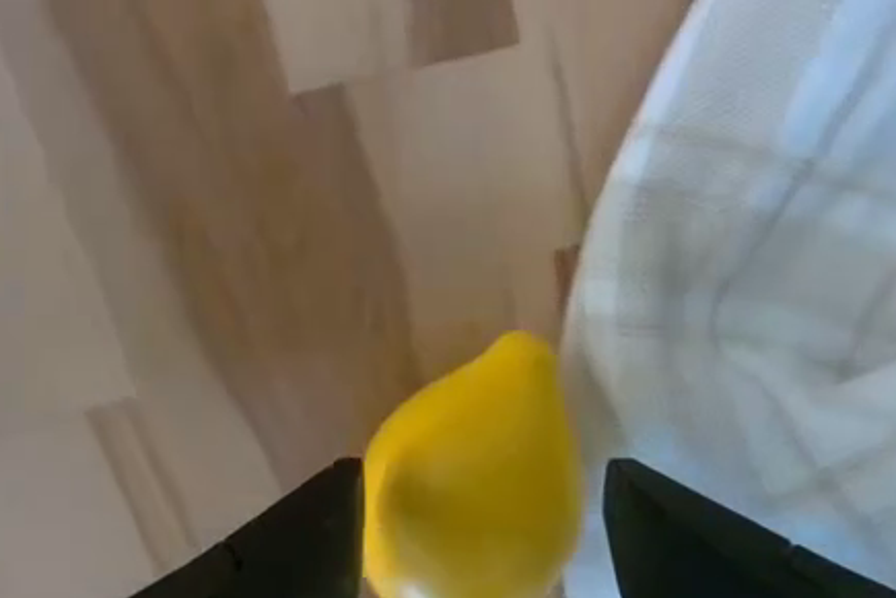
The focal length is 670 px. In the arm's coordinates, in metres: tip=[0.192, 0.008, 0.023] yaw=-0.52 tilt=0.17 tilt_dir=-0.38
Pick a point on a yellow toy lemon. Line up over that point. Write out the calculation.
Yellow toy lemon: pixel (474, 495)
Where the gripper would land: (486, 468)
Offset right in the picture ≈ -0.002 m
Offset up in the picture ≈ -0.005 m
Picture right, in the arm's axes = (cos(yaw), sin(yaw)) = (cos(-0.52), sin(-0.52)) = (0.868, -0.497)
Picture up, in the arm's axes = (-sin(yaw), cos(yaw)) = (0.497, 0.868)
Move = offset right × picture right + offset up × picture up = -0.002 × (0.868, -0.497) + (-0.005) × (0.497, 0.868) = (-0.004, -0.003) m
Goal = tip + move = (0.192, 0.008) + (-0.004, -0.003) = (0.188, 0.005) m
Length of the move = √((-0.004)² + (-0.003)²) = 0.005 m
Already lined up (within 0.02 m)? 0.005 < 0.02, so yes
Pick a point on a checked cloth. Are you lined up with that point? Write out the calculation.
Checked cloth: pixel (845, 310)
Where the gripper would land: (486, 468)
Offset right in the picture ≈ 0.078 m
Offset up in the picture ≈ 0.022 m
Picture right, in the arm's axes = (cos(yaw), sin(yaw)) = (cos(-0.52), sin(-0.52)) = (0.868, -0.497)
Picture up, in the arm's axes = (-sin(yaw), cos(yaw)) = (0.497, 0.868)
Move = offset right × picture right + offset up × picture up = 0.078 × (0.868, -0.497) + 0.022 × (0.497, 0.868) = (0.079, -0.020) m
Goal = tip + move = (0.192, 0.008) + (0.079, -0.020) = (0.271, -0.012) m
Length of the move = √(0.079² + (-0.020)²) = 0.081 m
Lined up (within 0.02 m)? 0.081 ≥ 0.02, so no
